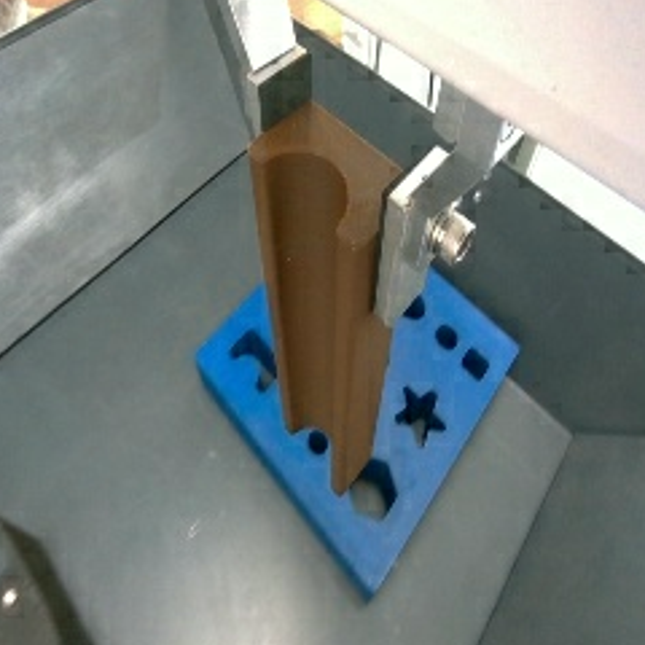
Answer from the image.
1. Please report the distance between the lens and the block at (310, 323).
The block at (310, 323) lies at roughly 185 mm from the camera.
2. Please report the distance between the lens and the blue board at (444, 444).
The blue board at (444, 444) lies at roughly 373 mm from the camera.
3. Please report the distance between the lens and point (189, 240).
Point (189, 240) lies at roughly 531 mm from the camera.
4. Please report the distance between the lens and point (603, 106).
Point (603, 106) lies at roughly 60 mm from the camera.
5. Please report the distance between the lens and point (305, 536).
Point (305, 536) lies at roughly 386 mm from the camera.
